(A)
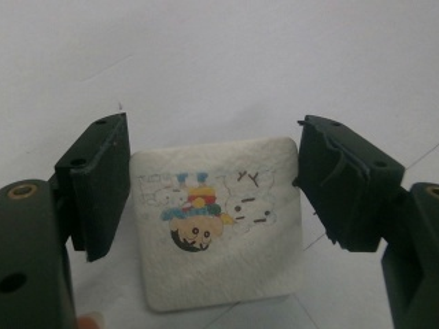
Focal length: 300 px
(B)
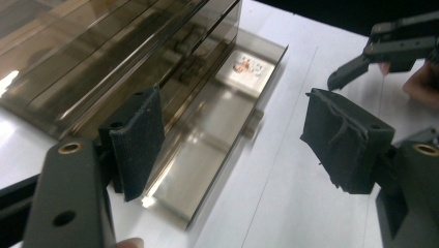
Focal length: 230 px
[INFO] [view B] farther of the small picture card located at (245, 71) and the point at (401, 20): The small picture card located at (245, 71)
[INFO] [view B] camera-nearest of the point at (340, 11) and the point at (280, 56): The point at (280, 56)
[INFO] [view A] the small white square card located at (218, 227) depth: 3.7 inches
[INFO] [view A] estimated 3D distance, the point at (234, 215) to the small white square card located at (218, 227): 0.2 inches
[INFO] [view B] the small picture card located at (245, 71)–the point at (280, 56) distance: 2.0 inches
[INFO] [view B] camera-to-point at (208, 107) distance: 9.8 inches
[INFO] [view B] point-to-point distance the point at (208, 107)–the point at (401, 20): 7.8 inches
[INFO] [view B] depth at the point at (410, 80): 9.6 inches
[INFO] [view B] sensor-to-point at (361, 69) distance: 8.5 inches
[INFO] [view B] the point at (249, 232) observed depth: 7.4 inches
